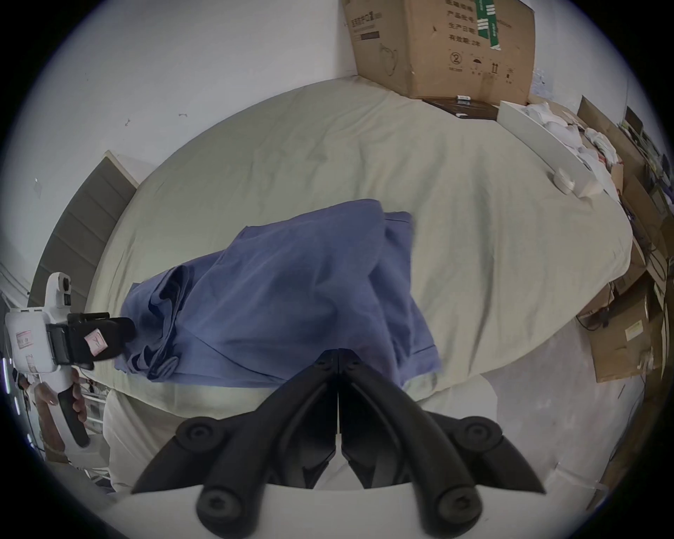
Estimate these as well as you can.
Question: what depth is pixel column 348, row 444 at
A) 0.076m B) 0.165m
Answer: A)

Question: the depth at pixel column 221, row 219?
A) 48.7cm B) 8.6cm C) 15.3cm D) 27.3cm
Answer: D)

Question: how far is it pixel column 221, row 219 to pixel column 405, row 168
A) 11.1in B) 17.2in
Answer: A)

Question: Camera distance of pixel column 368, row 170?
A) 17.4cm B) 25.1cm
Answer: B)

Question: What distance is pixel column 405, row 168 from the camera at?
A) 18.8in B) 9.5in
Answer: B)

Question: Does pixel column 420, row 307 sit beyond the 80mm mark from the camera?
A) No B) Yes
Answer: B)

